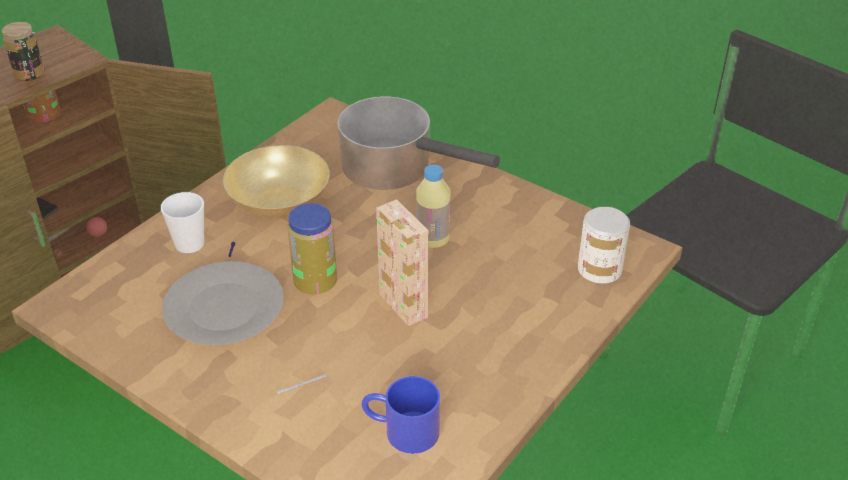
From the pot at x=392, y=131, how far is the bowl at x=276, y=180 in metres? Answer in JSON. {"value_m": 0.26}
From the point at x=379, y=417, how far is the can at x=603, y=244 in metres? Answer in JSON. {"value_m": 0.47}
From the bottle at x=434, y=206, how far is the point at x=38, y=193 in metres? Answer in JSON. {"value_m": 1.44}
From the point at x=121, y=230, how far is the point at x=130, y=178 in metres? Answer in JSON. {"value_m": 0.19}
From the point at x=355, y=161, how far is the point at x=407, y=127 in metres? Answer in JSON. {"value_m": 0.16}
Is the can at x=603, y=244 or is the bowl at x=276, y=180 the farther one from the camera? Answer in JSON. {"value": "bowl"}
